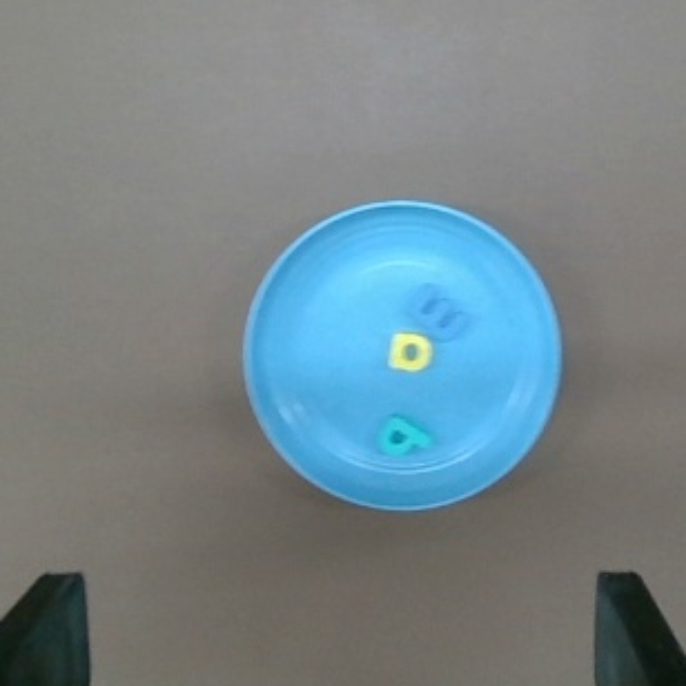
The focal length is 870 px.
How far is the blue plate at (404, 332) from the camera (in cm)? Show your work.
Physical size ≈ 19.7 cm
Opposite edges: (246, 355), (560, 355)
Size in pixels = 560 - 246 = 314 px
Distance = focal length · physical size / size in pixels = 870 · 19.7 / 314 = 54.6 cm
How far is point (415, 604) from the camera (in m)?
0.582
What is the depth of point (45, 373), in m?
0.570
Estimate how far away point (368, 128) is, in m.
0.554
